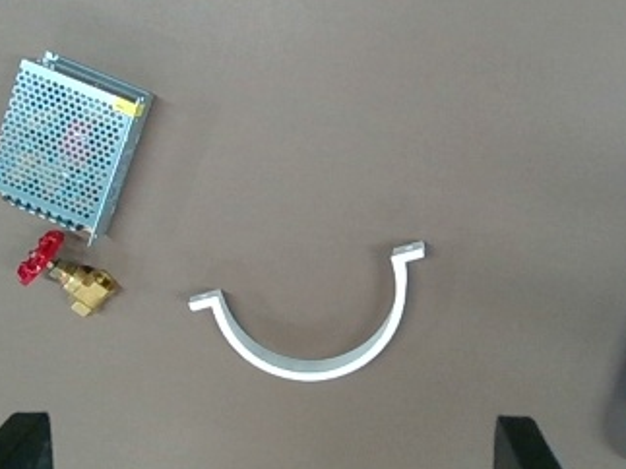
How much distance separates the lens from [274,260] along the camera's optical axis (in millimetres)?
636

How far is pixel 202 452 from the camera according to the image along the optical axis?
688mm

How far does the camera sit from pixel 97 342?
2.208 feet

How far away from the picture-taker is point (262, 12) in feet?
1.924

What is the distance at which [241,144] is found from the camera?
0.615 metres

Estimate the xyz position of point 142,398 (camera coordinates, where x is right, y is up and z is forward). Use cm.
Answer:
(-15.1, -14.4, 68.2)

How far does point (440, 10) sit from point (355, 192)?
0.524ft

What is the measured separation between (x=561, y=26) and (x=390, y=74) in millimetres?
136

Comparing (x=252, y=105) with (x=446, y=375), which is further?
(x=446, y=375)

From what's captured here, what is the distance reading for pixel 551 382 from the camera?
0.637 m

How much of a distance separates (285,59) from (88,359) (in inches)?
12.55

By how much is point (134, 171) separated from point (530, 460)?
540mm

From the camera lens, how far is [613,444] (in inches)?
25.36

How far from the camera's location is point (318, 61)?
59.1cm

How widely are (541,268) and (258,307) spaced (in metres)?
0.237

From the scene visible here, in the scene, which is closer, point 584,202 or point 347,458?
point 584,202

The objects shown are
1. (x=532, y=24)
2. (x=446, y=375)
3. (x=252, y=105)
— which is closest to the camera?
(x=532, y=24)

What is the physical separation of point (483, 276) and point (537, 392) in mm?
111

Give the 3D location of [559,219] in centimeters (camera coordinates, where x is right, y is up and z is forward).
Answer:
(19.8, 1.2, 60.2)

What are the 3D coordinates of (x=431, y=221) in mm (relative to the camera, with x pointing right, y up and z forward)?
(96, 11, 614)

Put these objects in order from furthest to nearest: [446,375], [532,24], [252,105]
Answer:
[446,375]
[252,105]
[532,24]

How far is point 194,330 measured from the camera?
66.0 centimetres
